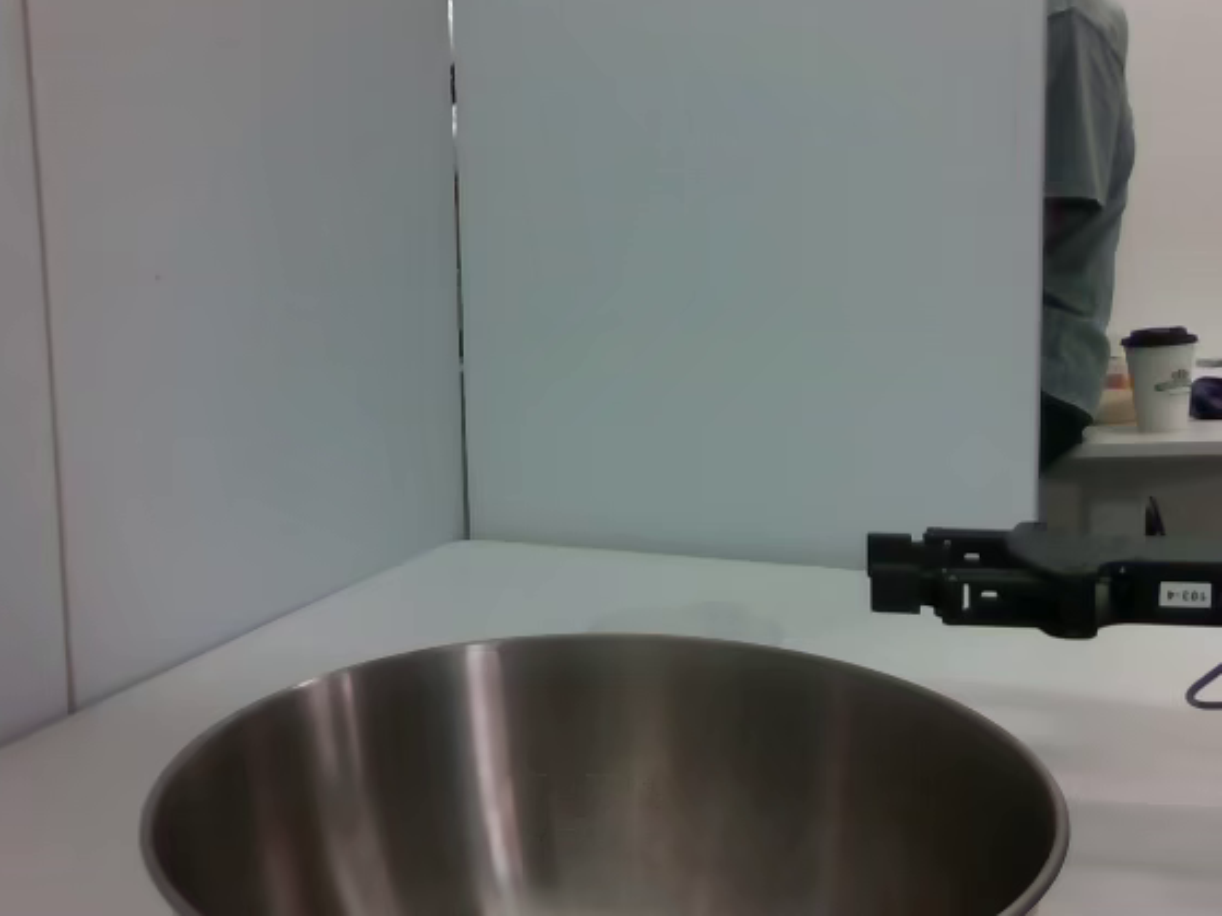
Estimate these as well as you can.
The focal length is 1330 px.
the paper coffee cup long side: 0.4ft
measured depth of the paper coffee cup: 5.1ft
